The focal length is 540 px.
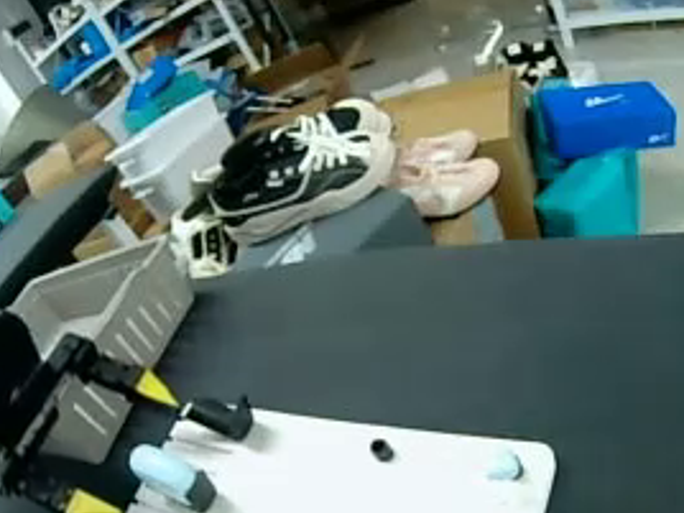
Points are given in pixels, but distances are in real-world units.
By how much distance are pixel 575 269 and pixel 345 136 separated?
1.778ft

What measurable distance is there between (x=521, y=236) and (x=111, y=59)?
13.121 ft

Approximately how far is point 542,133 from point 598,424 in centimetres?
118.0

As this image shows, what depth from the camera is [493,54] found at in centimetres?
161.6

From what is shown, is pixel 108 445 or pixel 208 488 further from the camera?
pixel 108 445

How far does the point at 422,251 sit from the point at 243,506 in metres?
0.256

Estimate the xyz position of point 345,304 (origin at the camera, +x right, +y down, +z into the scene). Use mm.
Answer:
(3, 41, 450)

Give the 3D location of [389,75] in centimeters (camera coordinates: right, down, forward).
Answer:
(27.8, -115.3, 326.3)

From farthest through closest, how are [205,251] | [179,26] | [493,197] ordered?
[179,26] > [493,197] > [205,251]

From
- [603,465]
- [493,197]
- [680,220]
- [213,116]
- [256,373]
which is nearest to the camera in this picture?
[603,465]

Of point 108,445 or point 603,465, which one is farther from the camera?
point 108,445

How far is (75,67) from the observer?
4.275m

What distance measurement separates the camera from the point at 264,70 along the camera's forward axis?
276.4 cm

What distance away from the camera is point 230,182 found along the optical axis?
87.3cm

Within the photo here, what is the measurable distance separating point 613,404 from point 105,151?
244.2cm

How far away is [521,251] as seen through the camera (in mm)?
405

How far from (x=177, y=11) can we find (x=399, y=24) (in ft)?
6.038

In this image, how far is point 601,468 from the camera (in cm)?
24.4

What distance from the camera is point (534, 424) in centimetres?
28.4

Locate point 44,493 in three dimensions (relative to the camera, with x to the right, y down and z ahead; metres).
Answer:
(-0.201, 0.147, 0.292)

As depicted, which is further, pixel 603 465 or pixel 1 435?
pixel 1 435

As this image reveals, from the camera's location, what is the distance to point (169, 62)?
101.61 inches

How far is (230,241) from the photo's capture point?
3.334 ft
